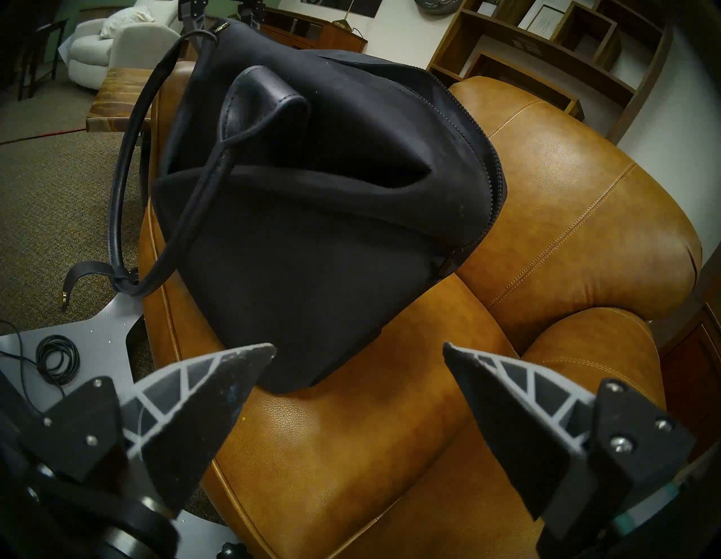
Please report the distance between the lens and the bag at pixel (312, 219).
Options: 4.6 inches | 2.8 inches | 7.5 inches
7.5 inches
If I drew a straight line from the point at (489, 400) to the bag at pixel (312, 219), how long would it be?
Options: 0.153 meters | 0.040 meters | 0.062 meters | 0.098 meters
0.153 meters
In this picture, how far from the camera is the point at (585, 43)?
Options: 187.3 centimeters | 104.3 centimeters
104.3 centimeters
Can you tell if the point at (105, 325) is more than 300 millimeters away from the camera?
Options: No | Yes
Yes
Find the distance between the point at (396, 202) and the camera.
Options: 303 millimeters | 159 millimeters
159 millimeters
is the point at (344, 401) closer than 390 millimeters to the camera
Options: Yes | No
Yes
